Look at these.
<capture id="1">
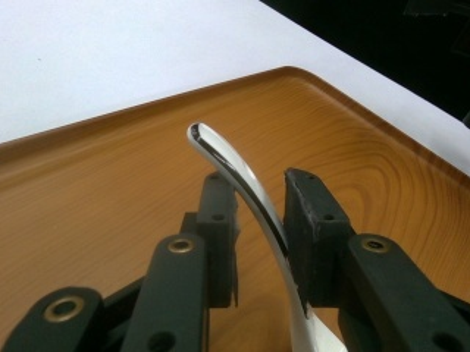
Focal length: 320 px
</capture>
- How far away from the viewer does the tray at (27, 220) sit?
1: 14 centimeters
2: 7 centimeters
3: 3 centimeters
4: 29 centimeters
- 1: 14 centimeters
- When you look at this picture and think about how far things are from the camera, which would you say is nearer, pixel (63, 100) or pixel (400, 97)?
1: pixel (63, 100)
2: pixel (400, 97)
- 1: pixel (63, 100)
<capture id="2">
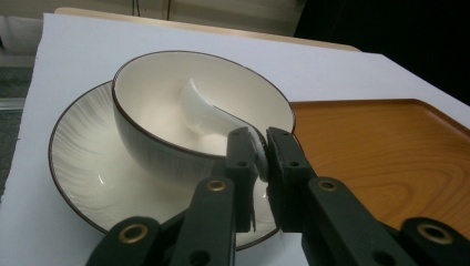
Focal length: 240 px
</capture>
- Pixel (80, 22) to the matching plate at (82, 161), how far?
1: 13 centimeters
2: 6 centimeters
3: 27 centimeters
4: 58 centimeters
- 3: 27 centimeters
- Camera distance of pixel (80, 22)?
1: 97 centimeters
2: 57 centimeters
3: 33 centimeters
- 3: 33 centimeters
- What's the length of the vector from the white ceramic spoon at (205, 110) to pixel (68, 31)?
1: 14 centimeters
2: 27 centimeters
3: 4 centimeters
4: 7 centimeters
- 2: 27 centimeters
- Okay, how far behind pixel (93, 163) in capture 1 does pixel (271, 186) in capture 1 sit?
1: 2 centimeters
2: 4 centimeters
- 2: 4 centimeters
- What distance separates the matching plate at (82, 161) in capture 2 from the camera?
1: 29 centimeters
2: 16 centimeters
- 2: 16 centimeters
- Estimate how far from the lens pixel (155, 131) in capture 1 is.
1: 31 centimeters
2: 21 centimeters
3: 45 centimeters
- 2: 21 centimeters
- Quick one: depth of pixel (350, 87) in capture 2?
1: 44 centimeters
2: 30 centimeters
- 1: 44 centimeters
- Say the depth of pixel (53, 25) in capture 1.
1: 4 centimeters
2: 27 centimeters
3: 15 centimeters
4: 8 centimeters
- 2: 27 centimeters
